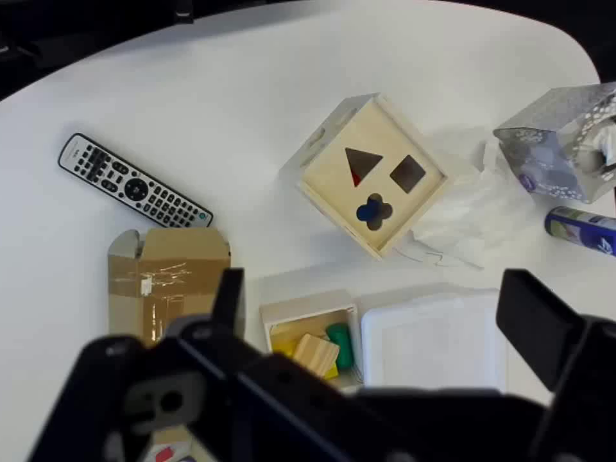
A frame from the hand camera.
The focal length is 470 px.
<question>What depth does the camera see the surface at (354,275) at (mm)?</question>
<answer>730 mm</answer>
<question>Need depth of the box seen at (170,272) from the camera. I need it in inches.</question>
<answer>23.8 in</answer>
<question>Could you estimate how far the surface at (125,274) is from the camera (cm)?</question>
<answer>59.1 cm</answer>
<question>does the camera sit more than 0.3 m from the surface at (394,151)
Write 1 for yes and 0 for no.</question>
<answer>1</answer>
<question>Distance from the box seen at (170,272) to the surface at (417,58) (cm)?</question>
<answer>45.5 cm</answer>
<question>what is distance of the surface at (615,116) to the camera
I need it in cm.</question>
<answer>62.1 cm</answer>
